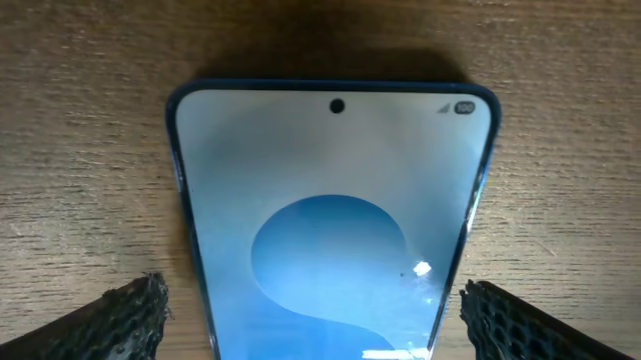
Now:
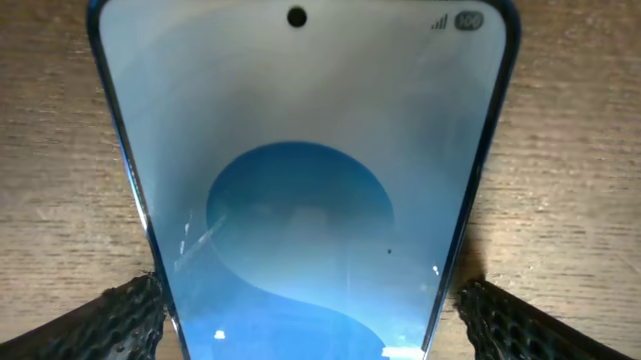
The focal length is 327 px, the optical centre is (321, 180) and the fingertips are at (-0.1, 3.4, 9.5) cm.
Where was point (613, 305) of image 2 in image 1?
[537, 284]
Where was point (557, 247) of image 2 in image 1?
[487, 237]
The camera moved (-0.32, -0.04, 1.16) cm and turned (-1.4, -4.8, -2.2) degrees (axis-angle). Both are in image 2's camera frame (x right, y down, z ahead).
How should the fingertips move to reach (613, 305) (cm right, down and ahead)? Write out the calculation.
Match in image 1: (537, 284)
Lens distortion: small
Corrected for the turn = (537, 284) rotated by (1.4, 4.8, 2.2) degrees = (572, 291)
Parallax in x = 572 - 613 = -41 px
Pixels from centre = 572 - 321 = 251 px
Depth = (focal length * move right - pixels from centre * move ahead) / parallax = (327 * (-0.32) - 251 * 1.16) / (-41) = (-104.64 - 291.16) / (-41) = -395.8 / (-41) = 9.7 cm
Right of the camera: about 8.8 cm
Down from the camera: about 3.7 cm
Offset = (right, down, depth) - fingertips = (8.8, 3.7, 9.7) - (-0.1, 3.4, 9.5) = (8.9, 0.3, 0.2) cm
Between the fingers? no
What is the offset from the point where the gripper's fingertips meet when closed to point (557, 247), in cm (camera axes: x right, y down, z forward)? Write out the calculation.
Match in image 1: (487, 237)
Lens distortion: small
Corrected for the turn = (487, 237) rotated by (1.4, 4.8, 2.2) degrees = (520, 238)
Parallax in x = 520 - 557 = -37 px
Pixels from centre = 520 - 321 = 199 px
Depth = (focal length * move right - pixels from centre * move ahead) / parallax = (327 * (-0.32) - 199 * 1.16) / (-37) = (-104.64 - 230.84) / (-37) = -335.48 / (-37) = 9.1 cm
Right of the camera: about 6.7 cm
Down from the camera: about 1.9 cm
Offset = (right, down, depth) - fingertips = (6.7, 1.9, 9.1) - (-0.1, 3.4, 9.5) = (6.8, -1.5, -0.4) cm
Between the fingers? no
